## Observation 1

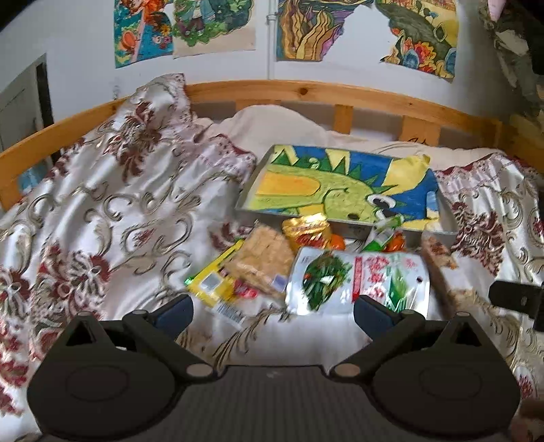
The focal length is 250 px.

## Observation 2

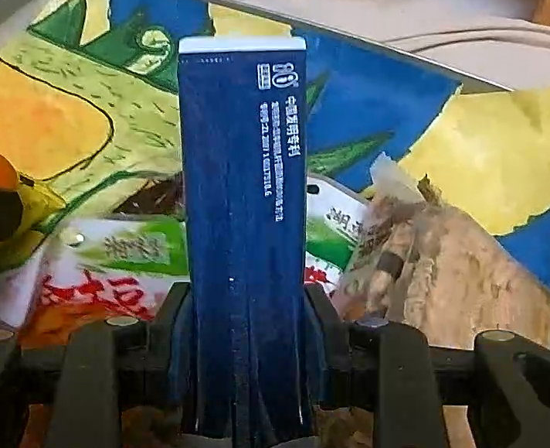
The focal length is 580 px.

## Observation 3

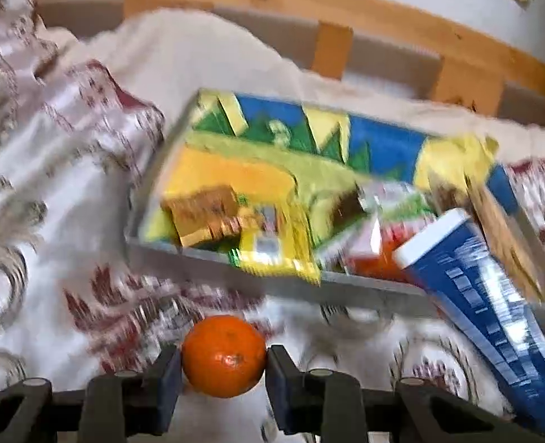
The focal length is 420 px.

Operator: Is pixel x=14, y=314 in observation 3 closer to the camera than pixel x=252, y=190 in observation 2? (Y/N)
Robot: N
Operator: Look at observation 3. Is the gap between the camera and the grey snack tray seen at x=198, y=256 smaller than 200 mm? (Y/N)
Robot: N
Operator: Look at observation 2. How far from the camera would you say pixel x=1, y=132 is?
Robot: about 275 mm
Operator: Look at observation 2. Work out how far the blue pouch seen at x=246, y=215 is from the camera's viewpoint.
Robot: about 112 mm
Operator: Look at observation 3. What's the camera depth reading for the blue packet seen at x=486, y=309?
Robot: about 158 mm
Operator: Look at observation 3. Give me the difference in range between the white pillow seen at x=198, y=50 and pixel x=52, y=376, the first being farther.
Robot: about 281 mm
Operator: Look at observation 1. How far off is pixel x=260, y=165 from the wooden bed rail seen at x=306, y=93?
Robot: about 252 mm
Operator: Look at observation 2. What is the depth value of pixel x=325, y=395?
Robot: about 100 mm
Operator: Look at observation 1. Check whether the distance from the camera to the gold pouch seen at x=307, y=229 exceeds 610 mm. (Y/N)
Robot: N
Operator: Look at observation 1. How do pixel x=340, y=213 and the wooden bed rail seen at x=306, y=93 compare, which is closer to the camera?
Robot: pixel x=340, y=213
